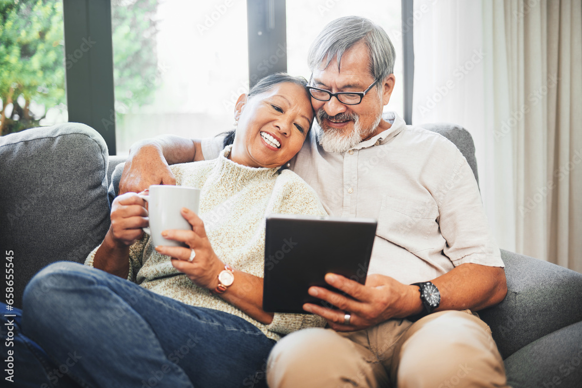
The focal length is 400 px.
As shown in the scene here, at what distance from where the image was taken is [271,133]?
1.22m

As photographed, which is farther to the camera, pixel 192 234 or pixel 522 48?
pixel 522 48

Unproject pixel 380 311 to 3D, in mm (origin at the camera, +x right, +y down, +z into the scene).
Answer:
(215, 283, 966)

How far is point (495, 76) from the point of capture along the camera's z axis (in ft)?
7.97

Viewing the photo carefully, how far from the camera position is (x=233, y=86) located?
7.29 ft

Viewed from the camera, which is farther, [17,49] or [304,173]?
[17,49]

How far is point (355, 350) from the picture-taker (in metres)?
0.90

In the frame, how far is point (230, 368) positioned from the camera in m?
0.90

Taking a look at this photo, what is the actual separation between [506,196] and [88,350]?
2403mm

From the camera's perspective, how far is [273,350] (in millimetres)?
880

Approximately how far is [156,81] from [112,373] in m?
1.70

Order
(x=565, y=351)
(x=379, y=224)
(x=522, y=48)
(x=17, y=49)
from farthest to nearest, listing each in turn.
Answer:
(x=522, y=48), (x=17, y=49), (x=379, y=224), (x=565, y=351)

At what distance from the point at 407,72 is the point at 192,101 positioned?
134 cm

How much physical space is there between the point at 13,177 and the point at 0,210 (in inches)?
4.2

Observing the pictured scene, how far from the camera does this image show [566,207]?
2587 millimetres

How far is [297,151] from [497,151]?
1.71 metres

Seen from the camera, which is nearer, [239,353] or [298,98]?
[239,353]

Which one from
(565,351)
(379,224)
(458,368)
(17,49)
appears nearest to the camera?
(458,368)

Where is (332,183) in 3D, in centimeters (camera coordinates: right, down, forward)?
(14, -3, 132)

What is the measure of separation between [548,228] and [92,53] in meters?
2.89

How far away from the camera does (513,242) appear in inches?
96.3

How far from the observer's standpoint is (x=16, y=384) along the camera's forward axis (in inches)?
33.0

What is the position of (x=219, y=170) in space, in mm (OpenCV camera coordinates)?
(-223, -75, 1258)
